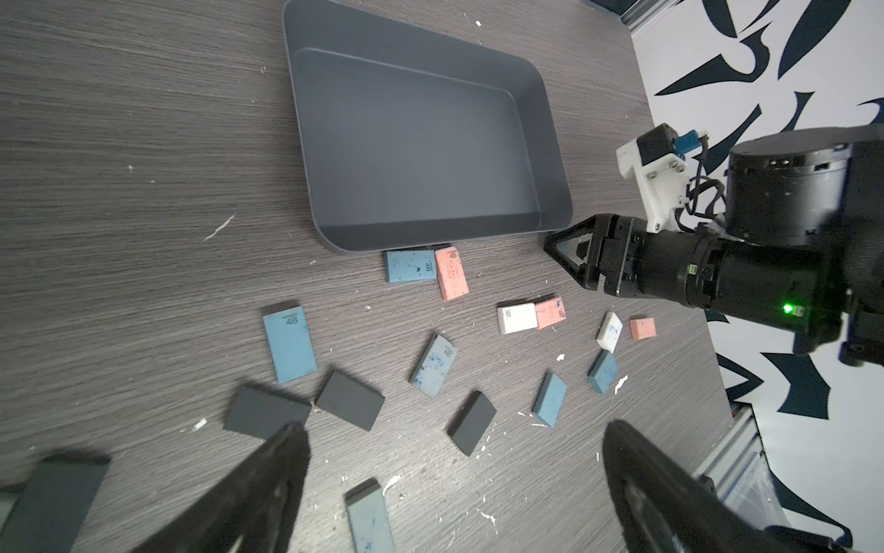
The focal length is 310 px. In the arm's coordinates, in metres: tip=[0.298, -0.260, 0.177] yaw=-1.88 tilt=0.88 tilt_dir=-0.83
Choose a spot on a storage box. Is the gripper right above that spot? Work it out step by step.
Storage box: at (549, 159)
Going straight down, the gripper lands at: (340, 392)
Error right in the picture ≈ 0.213 m
Error up in the picture ≈ 0.233 m
Picture right, in the arm's axes = (cos(yaw), sin(yaw)) = (cos(-1.88), sin(-1.88)) = (-0.304, -0.953)
Picture up, in the arm's axes = (-sin(yaw), cos(yaw)) = (0.953, -0.304)
Move = error right × picture right + error up × picture up = 0.213 × (-0.304, -0.953) + 0.233 × (0.953, -0.304) = (0.157, -0.274) m
Goal = tip + move = (0.298, -0.260) + (0.157, -0.274) = (0.455, -0.534) m
Length of the move = √(0.157² + (-0.274)²) = 0.316 m
Lined up (within 0.02 m)? 0.316 ≥ 0.02, so no
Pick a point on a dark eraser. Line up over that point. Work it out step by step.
Dark eraser: at (470, 420)
Going straight down, the gripper lands at: (340, 392)
Error right in the picture ≈ 0.112 m
Error up in the picture ≈ -0.028 m
Picture right, in the arm's axes = (cos(yaw), sin(yaw)) = (cos(-1.88), sin(-1.88)) = (-0.304, -0.953)
Picture up, in the arm's axes = (-sin(yaw), cos(yaw)) = (0.953, -0.304)
Move = error right × picture right + error up × picture up = 0.112 × (-0.304, -0.953) + (-0.028) × (0.953, -0.304) = (-0.061, -0.098) m
Goal = tip + move = (0.298, -0.260) + (-0.061, -0.098) = (0.237, -0.358) m
Length of the move = √((-0.061)² + (-0.098)²) = 0.115 m
Lined up already (within 0.02 m)? 0.115 ≥ 0.02, so no
